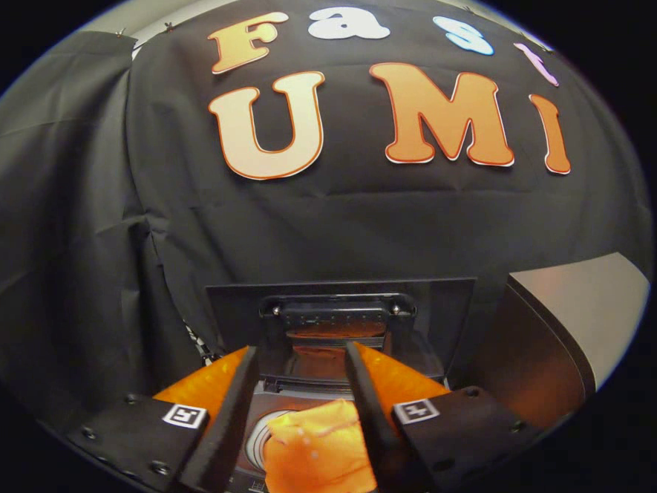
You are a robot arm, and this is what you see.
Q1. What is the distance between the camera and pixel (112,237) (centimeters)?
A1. 46.6 centimeters

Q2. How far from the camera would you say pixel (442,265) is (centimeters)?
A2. 61.3 centimeters

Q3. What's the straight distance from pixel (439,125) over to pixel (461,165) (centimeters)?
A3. 12.2 centimeters

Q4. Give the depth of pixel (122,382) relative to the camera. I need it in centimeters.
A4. 42.0 centimeters

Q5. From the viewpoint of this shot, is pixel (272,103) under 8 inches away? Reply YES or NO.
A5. NO

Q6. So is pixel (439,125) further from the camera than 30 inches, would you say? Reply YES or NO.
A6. NO

